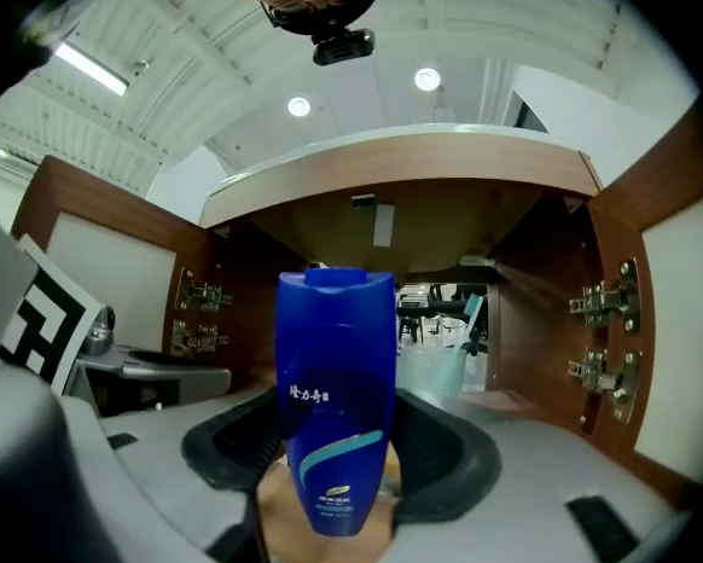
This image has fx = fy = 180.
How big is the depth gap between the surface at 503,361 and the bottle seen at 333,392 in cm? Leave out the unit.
26.8

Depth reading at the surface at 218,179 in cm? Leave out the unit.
296.5

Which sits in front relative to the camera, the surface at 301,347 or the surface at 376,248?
surface at 301,347

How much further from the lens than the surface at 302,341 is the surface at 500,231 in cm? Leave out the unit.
26.3

